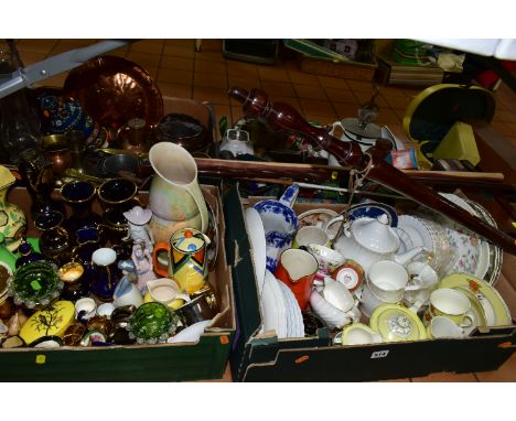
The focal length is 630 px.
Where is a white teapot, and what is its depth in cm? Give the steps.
Location: (372, 243)
Opposite edges: (326, 226), (427, 251)
Size in the image = √((427 - 326)² + (251 - 226)²) = 104 px
Actual size ≈ 24.0 cm
Distance from the camera = focal length × actual size / size in the image = 630 × 24.0 / 104 = 145.4 cm
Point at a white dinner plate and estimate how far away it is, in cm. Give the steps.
Location: (257, 245)
Opposite edges: (251, 207), (260, 293)
Size in the image = √((260 - 251)² + (293 - 207)²) = 86 px
Actual size ≈ 18.4 cm
Distance from the camera = focal length × actual size / size in the image = 630 × 18.4 / 86 = 134.8 cm
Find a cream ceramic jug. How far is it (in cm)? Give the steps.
Location: (174, 192)
Opposite edges: (169, 142), (179, 228)
Size in the image = √((179 - 169)² + (228 - 142)²) = 87 px
Actual size ≈ 18.7 cm
Distance from the camera = focal length × actual size / size in the image = 630 × 18.7 / 87 = 135.4 cm
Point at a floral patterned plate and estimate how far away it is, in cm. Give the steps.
Location: (465, 243)
Opposite edges: (451, 194), (474, 274)
Size in the image = √((474 - 451)² + (274 - 194)²) = 83 px
Actual size ≈ 20.5 cm
Distance from the camera = focal length × actual size / size in the image = 630 × 20.5 / 83 = 155.6 cm
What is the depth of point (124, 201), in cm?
135.0
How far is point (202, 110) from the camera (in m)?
1.87
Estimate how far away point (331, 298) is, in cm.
142.6
